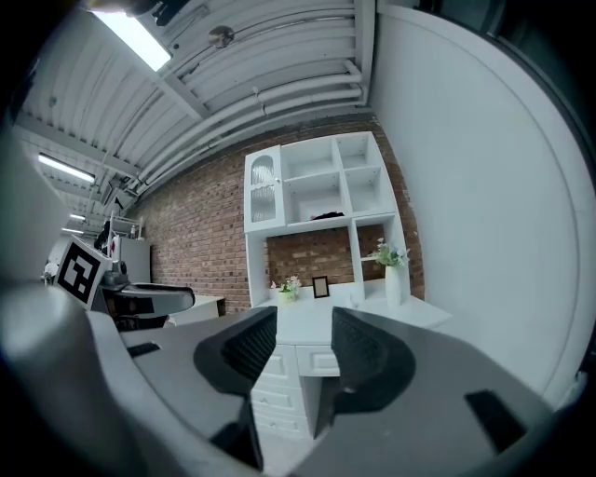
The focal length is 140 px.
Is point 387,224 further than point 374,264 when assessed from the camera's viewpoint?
No

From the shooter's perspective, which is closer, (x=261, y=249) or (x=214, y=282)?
(x=261, y=249)

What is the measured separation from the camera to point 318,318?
61.5 centimetres

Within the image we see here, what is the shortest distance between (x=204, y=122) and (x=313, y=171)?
129.5cm

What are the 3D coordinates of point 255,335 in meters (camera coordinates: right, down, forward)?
(-0.028, 0.058, 0.073)

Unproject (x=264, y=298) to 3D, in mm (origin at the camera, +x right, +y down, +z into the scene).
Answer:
(-284, 448, 1004)

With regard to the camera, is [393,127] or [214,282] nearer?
[393,127]

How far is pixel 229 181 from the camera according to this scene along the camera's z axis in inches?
54.70

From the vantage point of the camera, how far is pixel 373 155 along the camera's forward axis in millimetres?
854

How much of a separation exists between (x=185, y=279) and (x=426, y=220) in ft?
8.091

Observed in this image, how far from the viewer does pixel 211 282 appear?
4.235ft

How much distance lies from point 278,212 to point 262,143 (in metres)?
1.091

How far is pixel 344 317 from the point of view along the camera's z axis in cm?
8.3

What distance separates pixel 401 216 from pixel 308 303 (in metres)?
0.996

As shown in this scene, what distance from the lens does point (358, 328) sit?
67 mm

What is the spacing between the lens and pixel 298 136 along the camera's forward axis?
1.290 metres

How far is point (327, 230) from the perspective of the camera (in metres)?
1.118
